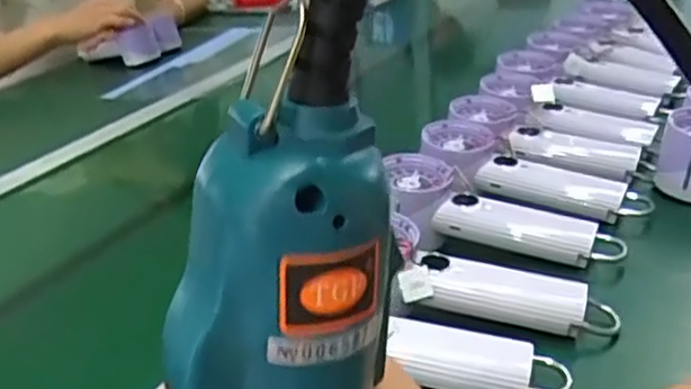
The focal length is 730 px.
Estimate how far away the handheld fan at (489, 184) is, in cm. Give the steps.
Opposite edges: (390, 176), (625, 194)
Actual span: about 18.4 cm
Apparent span = sqrt((625 - 390)^2 + (194 - 176)^2) = 236 px
Distance from the camera = focal length * actual span / apparent span = 730 * 18.4 / 236 = 56.9 cm
